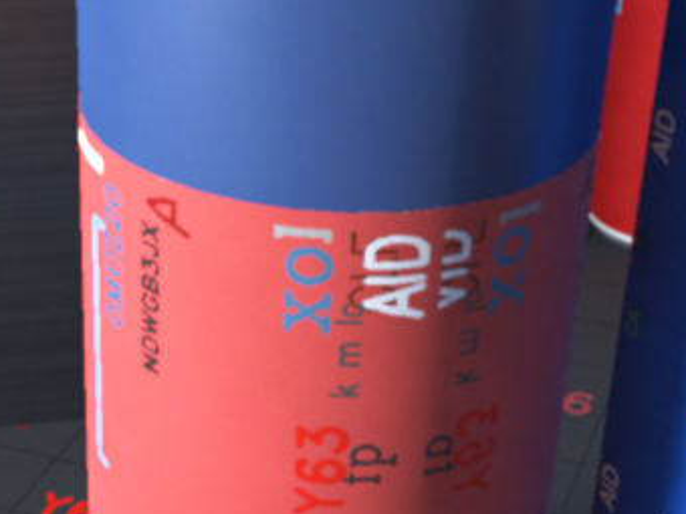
The depth at pixel (559, 345) is 12.4in.
The photo places pixel (586, 371) at a depth of 21.4in.
Pixel (15, 198) and pixel (652, 152) are 7.8in apart.
The actual distance between pixel (586, 371) and pixel (590, 23) is close to 10.6in.
